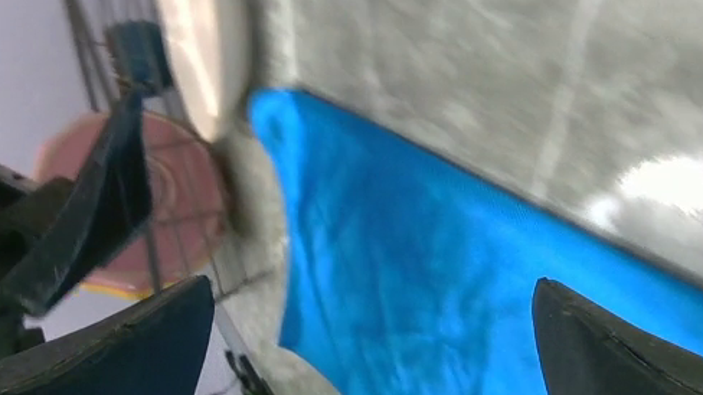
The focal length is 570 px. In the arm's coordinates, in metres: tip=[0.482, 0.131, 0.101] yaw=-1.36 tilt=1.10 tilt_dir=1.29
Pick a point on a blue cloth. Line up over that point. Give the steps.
Blue cloth: at (418, 261)
Going straight down, the gripper lands at: (597, 223)
Gap right in the image ≈ -0.107 m
Gap up in the image ≈ -0.065 m
Image right, in the arm's axes = (cos(yaw), sin(yaw)) = (cos(-1.36), sin(-1.36)) = (0.209, -0.978)
Image up, in the arm's axes = (-sin(yaw), cos(yaw)) = (0.978, 0.209)
Move = gap right * image right + gap up * image up = -0.107 * (0.209, -0.978) + (-0.065) * (0.978, 0.209) = (-0.086, 0.091) m
Target = tip + move = (0.482, 0.131) + (-0.086, 0.091) = (0.396, 0.222) m
Distance to move = sqrt((-0.086)^2 + 0.091^2) = 0.125 m
Lined up before moving (within 0.02 m)? 0.125 >= 0.02, so no
